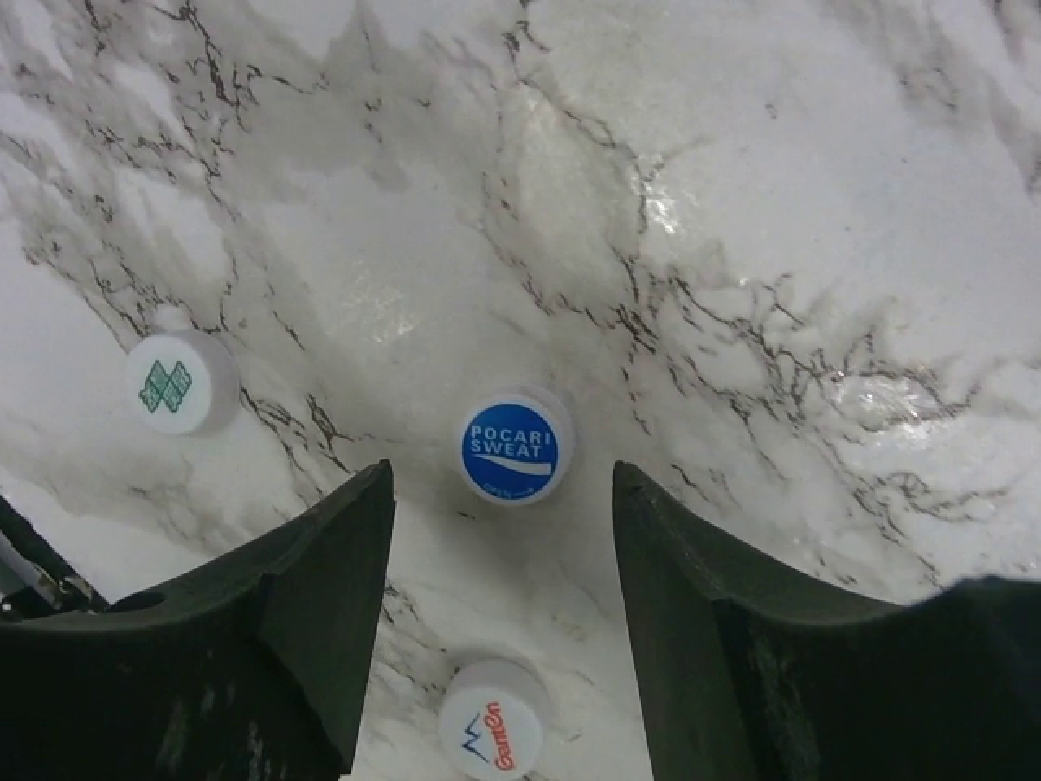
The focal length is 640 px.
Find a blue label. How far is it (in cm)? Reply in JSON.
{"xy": [511, 454], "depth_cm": 16.0}
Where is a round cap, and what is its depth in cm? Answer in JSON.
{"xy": [182, 375], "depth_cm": 17.6}
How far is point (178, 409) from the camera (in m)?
0.178
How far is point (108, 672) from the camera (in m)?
0.049
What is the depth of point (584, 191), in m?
0.162
